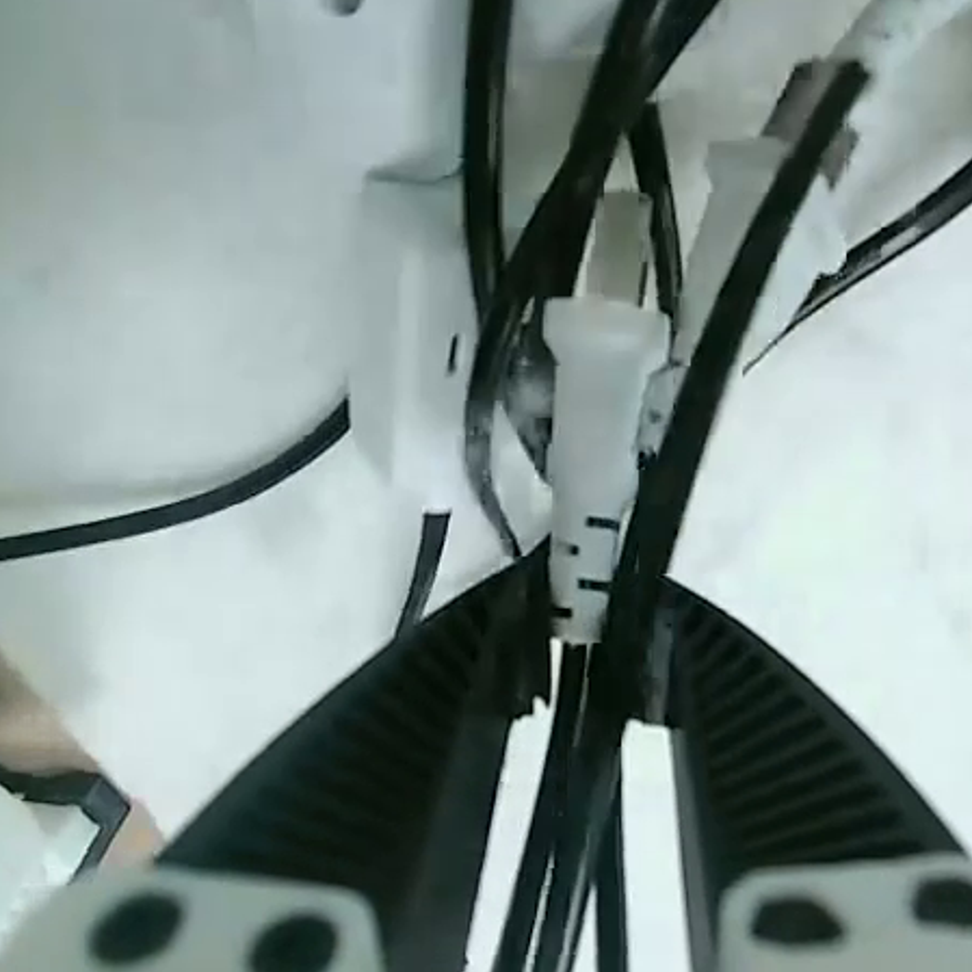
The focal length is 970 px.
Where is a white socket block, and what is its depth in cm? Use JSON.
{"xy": [607, 345], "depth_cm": 12.0}
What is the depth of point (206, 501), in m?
0.194
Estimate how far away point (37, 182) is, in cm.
16.5
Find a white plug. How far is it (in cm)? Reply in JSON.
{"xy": [347, 9], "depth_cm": 13.1}
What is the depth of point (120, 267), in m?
0.172
